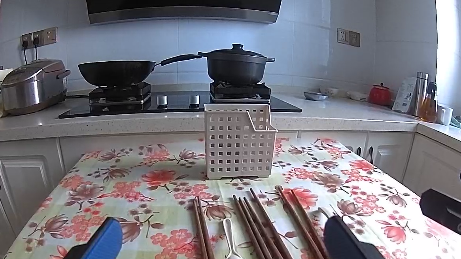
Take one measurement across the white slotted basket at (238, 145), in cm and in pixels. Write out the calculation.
True size ≈ 14.5 cm
Edges: (204, 142), (274, 140)
Apparent size = √((274 − 204)² + (142 − 140)²) = 70 px
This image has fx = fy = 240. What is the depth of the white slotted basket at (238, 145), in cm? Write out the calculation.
Depth = focal length × true size ÷ apparent size = 240 × 14.5 ÷ 70 = 49.7 cm
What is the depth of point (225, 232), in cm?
35.5
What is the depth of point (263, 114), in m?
0.55
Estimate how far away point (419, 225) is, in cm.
33.4
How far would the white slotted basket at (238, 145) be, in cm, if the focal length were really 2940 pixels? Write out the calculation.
Depth = focal length × true size ÷ apparent size = 2940 × 14.5 ÷ 70 = 609.0 cm
